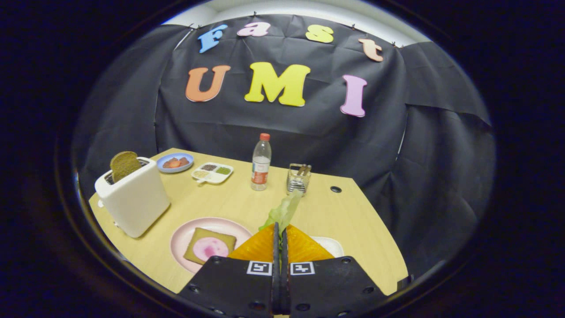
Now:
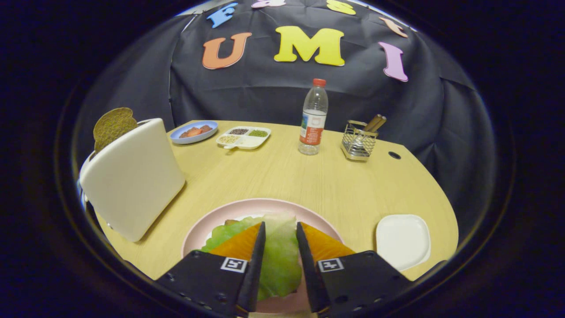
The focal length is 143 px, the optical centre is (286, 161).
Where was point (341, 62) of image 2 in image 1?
[302, 103]
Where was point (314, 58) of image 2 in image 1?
[278, 99]
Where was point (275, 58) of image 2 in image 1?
[245, 98]
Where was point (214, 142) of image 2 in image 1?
[190, 175]
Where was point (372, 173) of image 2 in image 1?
[305, 205]
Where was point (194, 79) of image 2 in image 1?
[178, 109]
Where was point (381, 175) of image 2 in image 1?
[314, 207]
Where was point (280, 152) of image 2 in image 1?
[237, 186]
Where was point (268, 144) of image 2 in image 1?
[229, 180]
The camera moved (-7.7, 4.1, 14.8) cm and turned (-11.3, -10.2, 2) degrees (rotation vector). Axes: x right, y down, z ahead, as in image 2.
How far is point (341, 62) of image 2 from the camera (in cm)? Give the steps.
Match in image 1: (302, 103)
Lens distortion: too large to triangulate
Estimated depth ≈ 50.3 cm
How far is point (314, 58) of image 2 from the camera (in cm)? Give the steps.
Match in image 1: (278, 99)
Lens distortion: too large to triangulate
Estimated depth ≈ 51.8 cm
